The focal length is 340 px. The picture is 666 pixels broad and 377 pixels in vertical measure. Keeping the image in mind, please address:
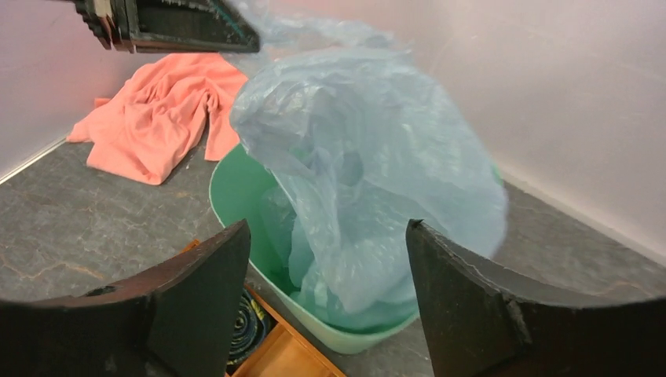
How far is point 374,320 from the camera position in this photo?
0.832 feet

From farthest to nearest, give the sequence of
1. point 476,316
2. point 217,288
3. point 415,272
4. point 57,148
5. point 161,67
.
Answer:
point 161,67 → point 57,148 → point 415,272 → point 217,288 → point 476,316

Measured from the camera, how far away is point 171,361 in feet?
0.251

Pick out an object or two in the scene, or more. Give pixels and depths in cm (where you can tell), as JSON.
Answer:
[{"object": "bin", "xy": [235, 197], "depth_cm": 31.0}, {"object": "bag", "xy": [369, 157]}]

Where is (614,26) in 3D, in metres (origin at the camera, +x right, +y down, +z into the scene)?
(0.324, -0.187, 0.386)

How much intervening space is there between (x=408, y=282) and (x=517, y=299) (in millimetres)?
183

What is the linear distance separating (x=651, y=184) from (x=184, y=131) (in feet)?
2.438

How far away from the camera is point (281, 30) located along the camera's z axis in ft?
0.783

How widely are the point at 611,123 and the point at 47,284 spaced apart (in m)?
0.832

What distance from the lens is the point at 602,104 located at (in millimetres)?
446

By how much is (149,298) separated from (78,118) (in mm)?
841

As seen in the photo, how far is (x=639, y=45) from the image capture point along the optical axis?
38.3 cm

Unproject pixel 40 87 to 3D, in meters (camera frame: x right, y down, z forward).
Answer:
(-0.548, -0.192, 0.634)

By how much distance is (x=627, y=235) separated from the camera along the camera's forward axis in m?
0.543

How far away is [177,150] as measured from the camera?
59.5 cm

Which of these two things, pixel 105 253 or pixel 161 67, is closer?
pixel 105 253

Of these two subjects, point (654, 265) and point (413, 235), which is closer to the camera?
point (413, 235)

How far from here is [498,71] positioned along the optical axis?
1.656ft
